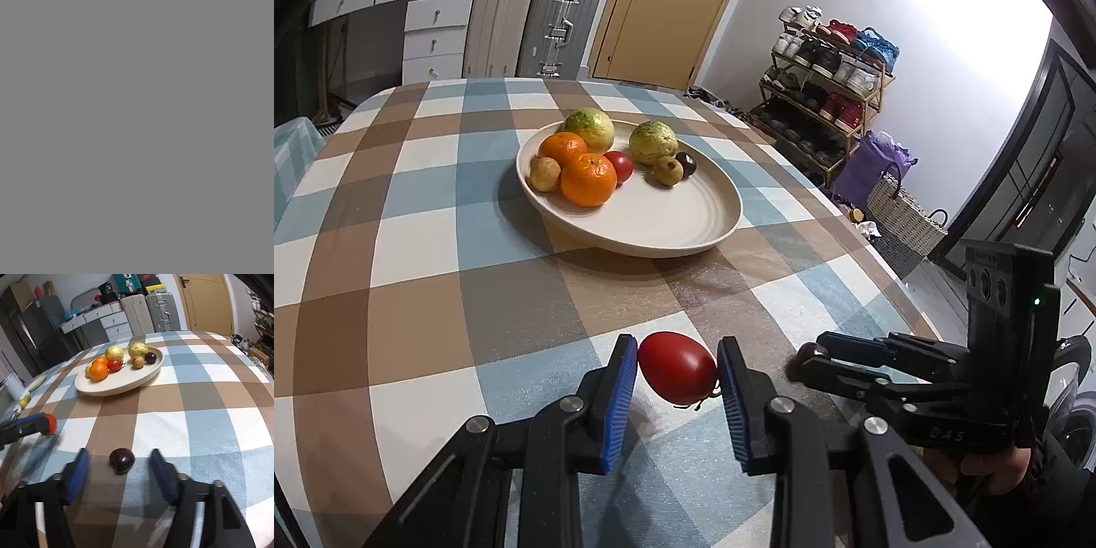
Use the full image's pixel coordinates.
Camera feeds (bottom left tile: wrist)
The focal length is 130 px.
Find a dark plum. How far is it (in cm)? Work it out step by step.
Pixel: (122, 460)
Edge pixels: (114, 449), (129, 470)
Apparent span = √((129 - 114)² + (470 - 449)²) = 26 px
Actual span ≈ 2.5 cm
Depth = focal length · actual span / apparent span = 130 · 2.5 / 26 = 12.5 cm
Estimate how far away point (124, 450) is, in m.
0.128
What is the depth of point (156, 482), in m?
0.114
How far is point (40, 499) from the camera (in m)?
0.062
